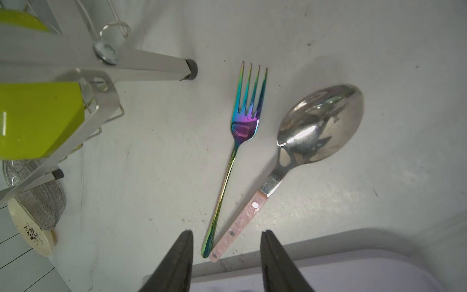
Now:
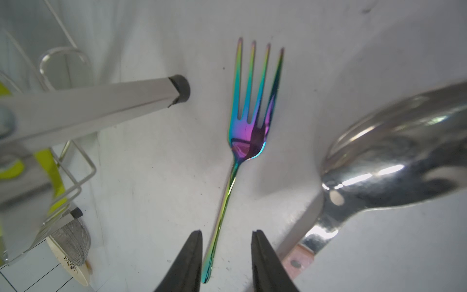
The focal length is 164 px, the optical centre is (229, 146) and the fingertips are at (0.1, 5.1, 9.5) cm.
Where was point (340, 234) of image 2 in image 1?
[284, 180]
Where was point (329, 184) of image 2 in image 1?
[280, 143]
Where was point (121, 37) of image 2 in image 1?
[147, 20]
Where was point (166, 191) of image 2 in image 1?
[162, 153]
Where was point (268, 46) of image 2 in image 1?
[259, 66]
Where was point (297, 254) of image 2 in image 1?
[257, 196]
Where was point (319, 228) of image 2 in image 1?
[272, 178]
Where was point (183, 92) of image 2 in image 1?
[193, 72]
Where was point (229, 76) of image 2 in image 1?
[228, 68]
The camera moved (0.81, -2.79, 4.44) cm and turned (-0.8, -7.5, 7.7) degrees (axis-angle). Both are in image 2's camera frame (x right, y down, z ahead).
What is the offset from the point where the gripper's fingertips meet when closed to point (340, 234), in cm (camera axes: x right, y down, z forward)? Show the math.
In image 1: (284, 180)
Lens distortion: small
Corrected for the turn = (284, 180) rotated by (0.8, 7.5, -7.7) degrees = (313, 170)
Shift in y = 170 - 234 = -64 px
Pixels from centre = 170 - 146 = 24 px
Depth = (focal length · move down - pixels from centre · move ahead) / shift = (164 · (-2.79) - 24 · 4.44) / (-64) = (-457.56 - 106.56) / (-64) = -564.12 / (-64) = 8.8 cm
Right of the camera ≈ 6.0 cm
Down from the camera ≈ 4.4 cm
Offset = (right, down, depth) - fingertips = (6.0, 4.4, 8.8) - (0.1, 5.1, 9.5) = (5.9, -0.7, -0.7) cm
Between the fingers? no
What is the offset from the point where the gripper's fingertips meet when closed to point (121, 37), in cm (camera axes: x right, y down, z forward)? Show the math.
In image 1: (147, 20)
Lens distortion: small
Corrected for the turn = (147, 20) rotated by (0.8, 7.5, -7.7) degrees = (157, 34)
Shift in x = 157 - 121 = 36 px
Pixels from centre = 157 - 229 = -72 px
Depth = (focal length · move right - pixels from centre · move ahead) / shift = (164 · 0.81 - (-72) · 4.44) / 36 = (132.84 - (-319.68)) / 36 = 452.52 / 36 = 12.6 cm
Right of the camera ≈ -8.4 cm
Down from the camera ≈ -7.9 cm
Offset = (right, down, depth) - fingertips = (-8.4, -7.9, 12.6) - (0.1, 5.1, 9.5) = (-8.5, -13.0, 3.1) cm
Between the fingers? no
